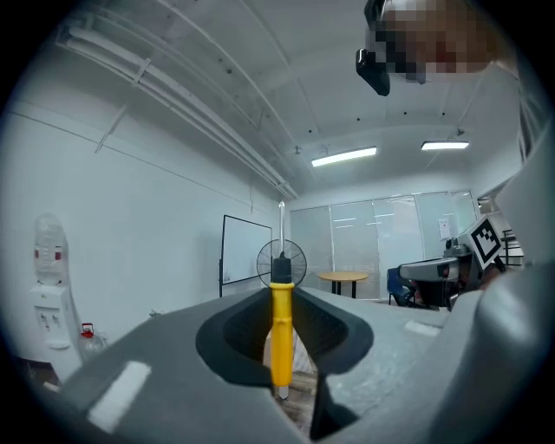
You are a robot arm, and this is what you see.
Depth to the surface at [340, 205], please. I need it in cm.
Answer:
The surface at [340, 205] sits about 295.8 centimeters away.
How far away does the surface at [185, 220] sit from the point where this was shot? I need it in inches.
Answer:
I'd estimate 54.5 inches.
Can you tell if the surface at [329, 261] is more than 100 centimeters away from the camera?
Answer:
Yes.
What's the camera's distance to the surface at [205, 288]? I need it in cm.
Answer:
The depth is 148.7 centimeters.
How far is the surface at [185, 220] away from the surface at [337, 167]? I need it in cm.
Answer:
That's roughly 348.8 centimeters.
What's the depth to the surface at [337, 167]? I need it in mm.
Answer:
It's about 3112 millimeters away.
